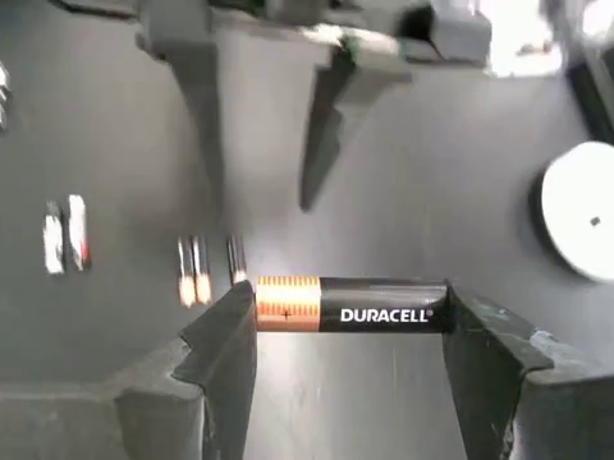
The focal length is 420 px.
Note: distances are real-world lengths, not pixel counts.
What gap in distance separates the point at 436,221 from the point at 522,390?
309 mm

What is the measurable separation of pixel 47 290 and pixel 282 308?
0.213 m

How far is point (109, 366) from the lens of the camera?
24.4 cm

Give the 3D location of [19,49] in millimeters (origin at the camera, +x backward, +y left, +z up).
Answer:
(-292, 210, 132)

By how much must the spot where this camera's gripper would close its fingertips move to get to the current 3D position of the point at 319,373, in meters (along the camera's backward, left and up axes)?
(-0.175, -0.002, -0.080)

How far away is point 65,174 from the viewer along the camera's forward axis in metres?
0.276

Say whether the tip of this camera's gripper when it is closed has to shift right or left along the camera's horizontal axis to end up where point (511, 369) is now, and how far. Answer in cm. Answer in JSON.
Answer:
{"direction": "right", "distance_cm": 2.7}

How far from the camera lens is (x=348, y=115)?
17.9 centimetres

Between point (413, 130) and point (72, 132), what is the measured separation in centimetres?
28.4

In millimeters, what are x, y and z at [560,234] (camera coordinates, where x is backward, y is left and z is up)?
(-387, -233, -4)

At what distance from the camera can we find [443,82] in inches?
16.49

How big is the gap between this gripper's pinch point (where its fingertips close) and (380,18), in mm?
115

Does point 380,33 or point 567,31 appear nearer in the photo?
point 380,33

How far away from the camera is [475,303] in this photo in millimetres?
88

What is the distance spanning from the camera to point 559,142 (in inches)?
17.64

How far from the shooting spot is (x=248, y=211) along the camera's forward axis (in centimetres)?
30.6

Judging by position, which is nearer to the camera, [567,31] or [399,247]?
[399,247]

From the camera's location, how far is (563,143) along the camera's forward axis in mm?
450

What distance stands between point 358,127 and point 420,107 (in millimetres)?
74

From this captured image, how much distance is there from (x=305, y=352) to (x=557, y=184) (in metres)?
0.291

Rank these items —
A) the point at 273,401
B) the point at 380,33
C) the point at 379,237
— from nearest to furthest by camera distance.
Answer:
the point at 380,33 → the point at 273,401 → the point at 379,237

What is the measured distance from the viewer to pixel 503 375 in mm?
70

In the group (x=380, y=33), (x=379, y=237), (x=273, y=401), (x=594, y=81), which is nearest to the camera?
(x=380, y=33)

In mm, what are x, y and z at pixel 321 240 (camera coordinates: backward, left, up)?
(-318, -11, -8)

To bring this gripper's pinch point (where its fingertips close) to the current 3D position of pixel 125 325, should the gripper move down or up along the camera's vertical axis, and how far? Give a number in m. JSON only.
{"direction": "down", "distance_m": 0.041}

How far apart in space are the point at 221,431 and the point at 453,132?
0.386m

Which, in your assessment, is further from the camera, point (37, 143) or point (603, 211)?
point (603, 211)
